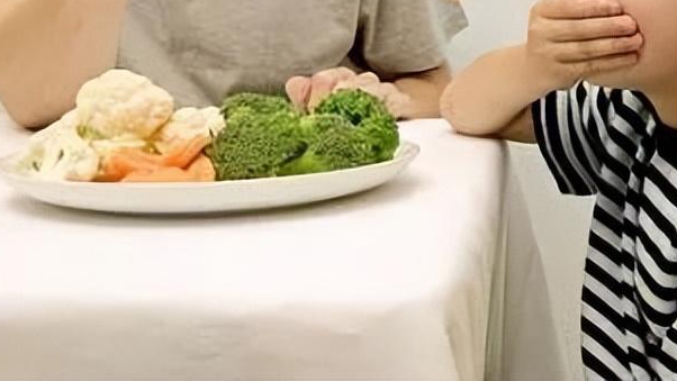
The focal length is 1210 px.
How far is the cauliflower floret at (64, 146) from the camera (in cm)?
77.8
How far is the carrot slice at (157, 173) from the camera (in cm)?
75.4
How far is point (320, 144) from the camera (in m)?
0.795
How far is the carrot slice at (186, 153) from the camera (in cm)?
77.9
